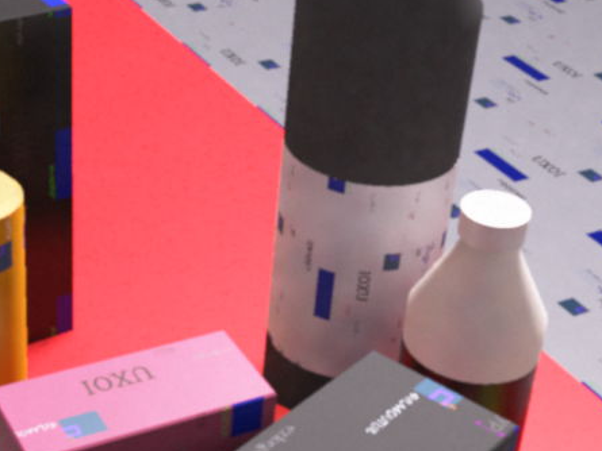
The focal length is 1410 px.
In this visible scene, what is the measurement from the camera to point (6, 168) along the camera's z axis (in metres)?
0.725

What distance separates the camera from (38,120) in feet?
2.371

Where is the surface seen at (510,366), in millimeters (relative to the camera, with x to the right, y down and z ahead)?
(92, 62, 623)

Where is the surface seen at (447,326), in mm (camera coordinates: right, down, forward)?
(64, 44, 618)

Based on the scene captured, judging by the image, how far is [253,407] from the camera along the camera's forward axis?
1.547 feet

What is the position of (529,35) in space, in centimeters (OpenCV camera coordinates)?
(45.7, -38.0, 284.2)

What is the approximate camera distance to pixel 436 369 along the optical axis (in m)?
0.628

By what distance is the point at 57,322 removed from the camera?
79.6cm

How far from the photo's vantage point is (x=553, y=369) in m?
0.816

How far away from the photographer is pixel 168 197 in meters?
0.943

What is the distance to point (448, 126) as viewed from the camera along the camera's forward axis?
66.5 centimetres

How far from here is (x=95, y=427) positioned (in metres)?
0.451
